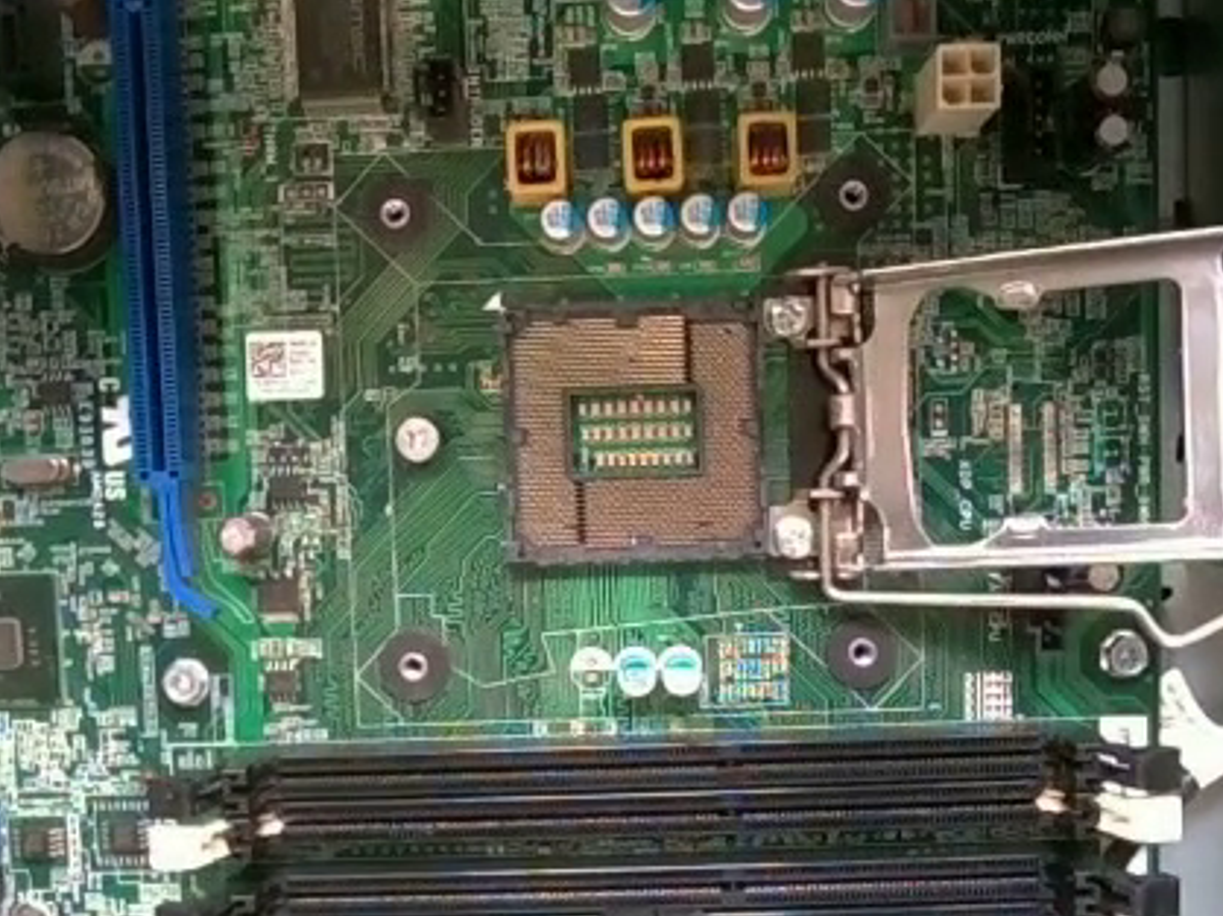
Prompt: In a 1x2 grid whose cells are indexed by decreasing x, which cell contains the green motherboard at column 370, row 551, column 0 or column 1?
Response: column 1

Prompt: Measuring x from the photo's centre, increasing to the right, is the green motherboard at column 370, row 551's horizontal error positive or negative?
Response: negative

